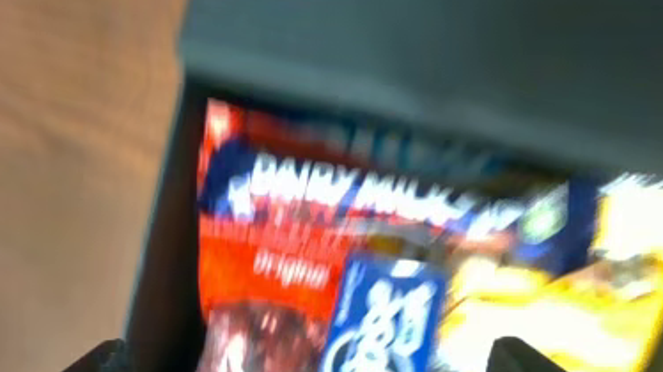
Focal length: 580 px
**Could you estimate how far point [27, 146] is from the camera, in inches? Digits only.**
12.9

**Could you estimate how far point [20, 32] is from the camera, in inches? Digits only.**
12.9

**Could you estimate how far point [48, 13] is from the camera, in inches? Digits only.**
12.7

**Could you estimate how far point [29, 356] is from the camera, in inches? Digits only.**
13.1

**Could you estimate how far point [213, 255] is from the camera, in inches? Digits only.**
9.2

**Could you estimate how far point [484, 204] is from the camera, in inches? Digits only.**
7.8

